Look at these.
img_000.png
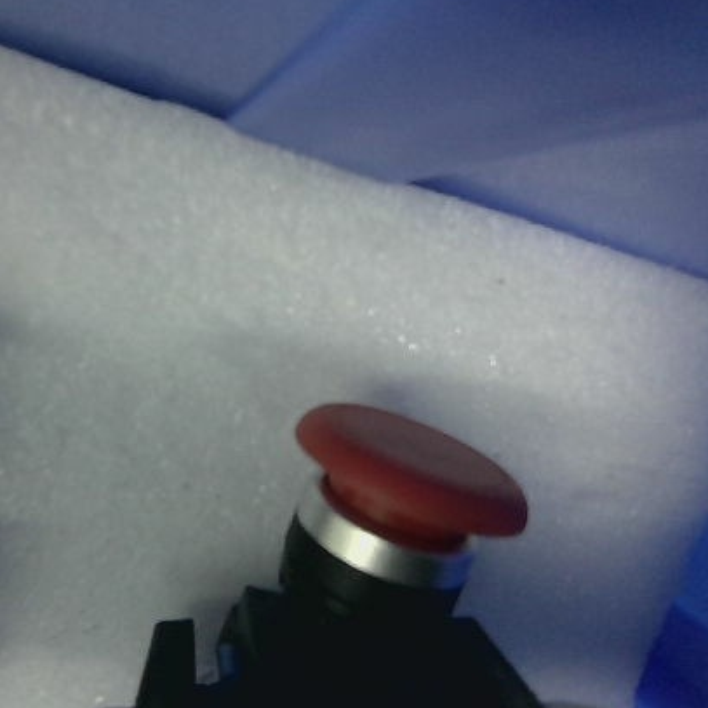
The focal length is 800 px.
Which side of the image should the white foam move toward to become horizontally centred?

Right

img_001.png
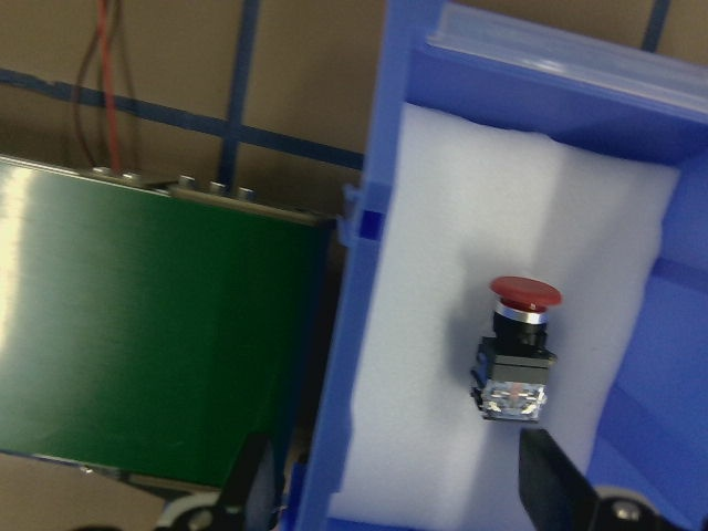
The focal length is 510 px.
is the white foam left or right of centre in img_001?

Right

